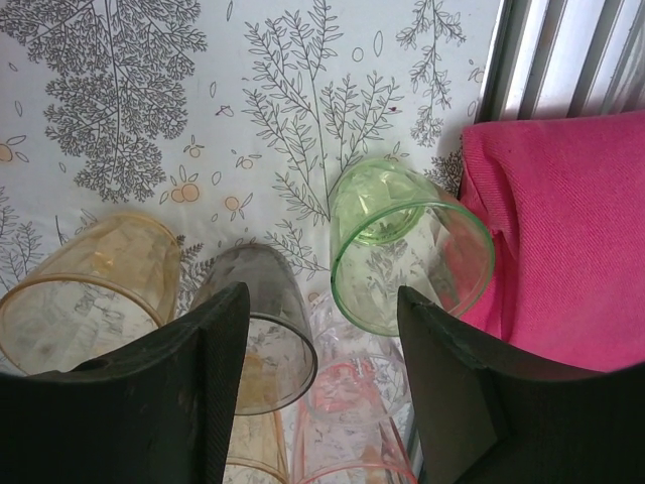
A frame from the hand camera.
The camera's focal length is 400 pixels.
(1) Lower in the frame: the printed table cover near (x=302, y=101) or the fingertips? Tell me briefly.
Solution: The fingertips are lower in the frame.
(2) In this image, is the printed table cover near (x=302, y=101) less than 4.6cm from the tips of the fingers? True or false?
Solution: false
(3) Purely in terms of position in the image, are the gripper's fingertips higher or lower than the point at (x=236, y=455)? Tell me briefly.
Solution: The gripper's fingertips are higher in the image.
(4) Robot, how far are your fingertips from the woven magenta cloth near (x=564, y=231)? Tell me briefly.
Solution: The distance separating the woven magenta cloth near (x=564, y=231) from the fingertips is 5in.
